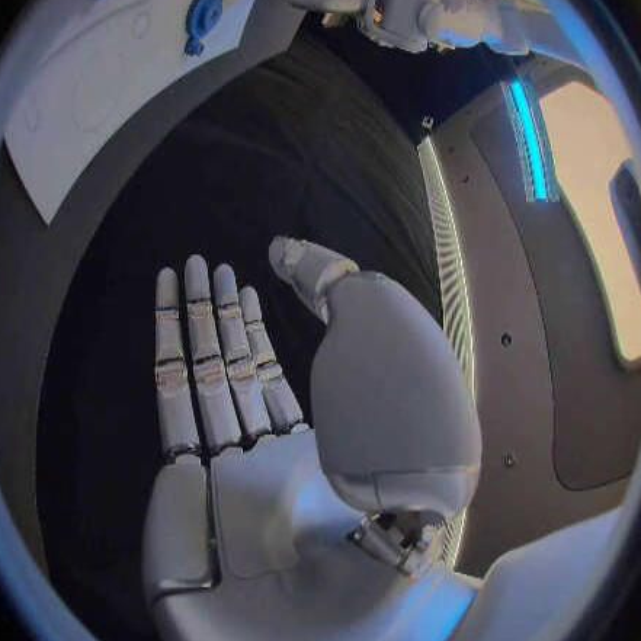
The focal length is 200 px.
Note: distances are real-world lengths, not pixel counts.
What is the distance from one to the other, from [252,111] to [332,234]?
623 mm

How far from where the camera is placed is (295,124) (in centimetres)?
82.5

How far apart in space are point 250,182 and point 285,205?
0.154 meters

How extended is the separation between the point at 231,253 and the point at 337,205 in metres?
0.555

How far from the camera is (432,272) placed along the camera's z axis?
135.6 cm

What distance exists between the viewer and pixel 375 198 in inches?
43.27

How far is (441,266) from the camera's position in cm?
137.3

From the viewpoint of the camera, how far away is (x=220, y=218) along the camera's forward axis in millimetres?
551

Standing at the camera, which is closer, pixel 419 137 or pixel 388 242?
pixel 388 242

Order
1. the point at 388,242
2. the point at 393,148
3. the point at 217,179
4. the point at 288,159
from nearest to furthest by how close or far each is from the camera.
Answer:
the point at 217,179 → the point at 288,159 → the point at 388,242 → the point at 393,148

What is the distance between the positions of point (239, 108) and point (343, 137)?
2.249ft

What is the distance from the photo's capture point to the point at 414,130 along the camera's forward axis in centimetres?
202.6

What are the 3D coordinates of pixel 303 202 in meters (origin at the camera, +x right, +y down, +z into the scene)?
(-0.070, -0.395, 0.762)

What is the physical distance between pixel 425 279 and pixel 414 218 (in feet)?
1.442

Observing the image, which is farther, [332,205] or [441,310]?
[441,310]

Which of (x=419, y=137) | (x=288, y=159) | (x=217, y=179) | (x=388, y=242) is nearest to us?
(x=217, y=179)

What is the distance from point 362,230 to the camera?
3.124 feet

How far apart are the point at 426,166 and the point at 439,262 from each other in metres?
1.288

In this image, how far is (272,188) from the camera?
27.09 inches

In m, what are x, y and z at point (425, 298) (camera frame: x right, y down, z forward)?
(0.695, -0.115, 1.197)

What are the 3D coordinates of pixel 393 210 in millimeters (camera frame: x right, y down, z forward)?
(495, -595, 1197)

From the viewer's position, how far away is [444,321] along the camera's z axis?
1.203m
